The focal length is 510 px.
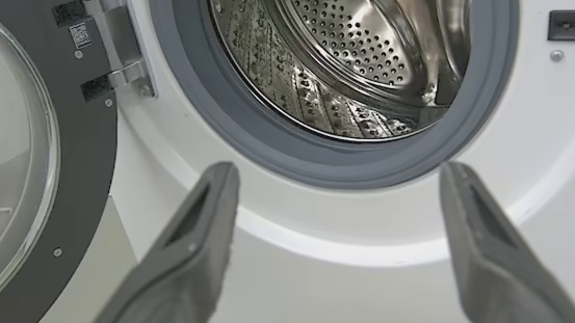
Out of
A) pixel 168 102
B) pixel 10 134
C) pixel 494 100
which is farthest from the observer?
pixel 168 102

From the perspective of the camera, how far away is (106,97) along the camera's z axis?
0.54 m

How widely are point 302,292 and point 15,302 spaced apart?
0.30 metres

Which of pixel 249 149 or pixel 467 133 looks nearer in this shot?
pixel 467 133

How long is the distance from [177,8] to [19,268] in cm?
29.7

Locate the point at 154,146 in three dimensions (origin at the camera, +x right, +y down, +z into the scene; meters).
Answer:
(-0.153, -0.017, 0.607)

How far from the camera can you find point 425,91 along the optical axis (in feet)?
2.76

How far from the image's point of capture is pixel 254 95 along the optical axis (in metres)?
0.60

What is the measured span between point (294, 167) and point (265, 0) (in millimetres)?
404

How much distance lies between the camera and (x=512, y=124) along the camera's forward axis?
1.344 ft

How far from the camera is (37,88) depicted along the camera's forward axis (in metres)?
0.49

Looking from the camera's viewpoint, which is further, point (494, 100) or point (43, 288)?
point (43, 288)

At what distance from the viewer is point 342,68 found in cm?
86.0

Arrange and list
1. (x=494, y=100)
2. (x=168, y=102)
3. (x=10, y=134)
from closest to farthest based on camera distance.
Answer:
(x=494, y=100)
(x=10, y=134)
(x=168, y=102)

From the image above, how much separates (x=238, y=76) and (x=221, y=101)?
0.171 feet

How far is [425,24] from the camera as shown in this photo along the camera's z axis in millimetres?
792

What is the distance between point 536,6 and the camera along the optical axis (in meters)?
0.36

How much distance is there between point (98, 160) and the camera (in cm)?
55.1

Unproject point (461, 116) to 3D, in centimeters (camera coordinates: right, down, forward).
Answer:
(14.7, -3.8, 42.5)

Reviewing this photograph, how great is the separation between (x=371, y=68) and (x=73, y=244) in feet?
1.74

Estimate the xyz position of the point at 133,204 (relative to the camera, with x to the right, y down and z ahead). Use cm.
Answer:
(-19.5, 5.4, 67.1)

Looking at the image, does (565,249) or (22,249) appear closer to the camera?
(565,249)

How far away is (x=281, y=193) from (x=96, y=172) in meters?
0.19
